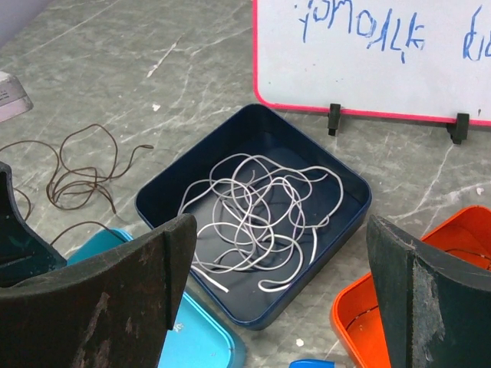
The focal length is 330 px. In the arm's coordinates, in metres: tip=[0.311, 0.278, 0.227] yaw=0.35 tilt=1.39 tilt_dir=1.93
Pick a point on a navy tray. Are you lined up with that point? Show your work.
Navy tray: pixel (256, 133)
Going straight down, the gripper lands at: (298, 306)
Error right in the picture ≈ -0.054 m
Error up in the picture ≈ 0.211 m
Picture right, in the arm's axes = (cos(yaw), sin(yaw)) = (cos(0.35), sin(0.35)) = (0.939, 0.343)
Picture up, in the arm's axes = (-sin(yaw), cos(yaw)) = (-0.343, 0.939)
Move = error right * picture right + error up * picture up = -0.054 * (0.939, 0.343) + 0.211 * (-0.343, 0.939) = (-0.123, 0.180) m
Target = tip + move = (0.311, 0.278) + (-0.123, 0.180) = (0.188, 0.458) m
Length of the move = sqrt((-0.123)^2 + 0.180^2) = 0.218 m
Lined up (within 0.02 m)? 0.218 >= 0.02, so no
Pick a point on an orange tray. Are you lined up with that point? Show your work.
Orange tray: pixel (475, 237)
Going straight down, the gripper lands at: (298, 306)
Error right in the picture ≈ 0.191 m
Error up in the picture ≈ 0.068 m
Picture right, in the arm's axes = (cos(yaw), sin(yaw)) = (cos(0.35), sin(0.35)) = (0.939, 0.343)
Picture up, in the arm's axes = (-sin(yaw), cos(yaw)) = (-0.343, 0.939)
Move = error right * picture right + error up * picture up = 0.191 * (0.939, 0.343) + 0.068 * (-0.343, 0.939) = (0.156, 0.129) m
Target = tip + move = (0.311, 0.278) + (0.156, 0.129) = (0.467, 0.407) m
Length of the move = sqrt(0.156^2 + 0.129^2) = 0.202 m
Lined up (within 0.02 m)? 0.202 >= 0.02, so no
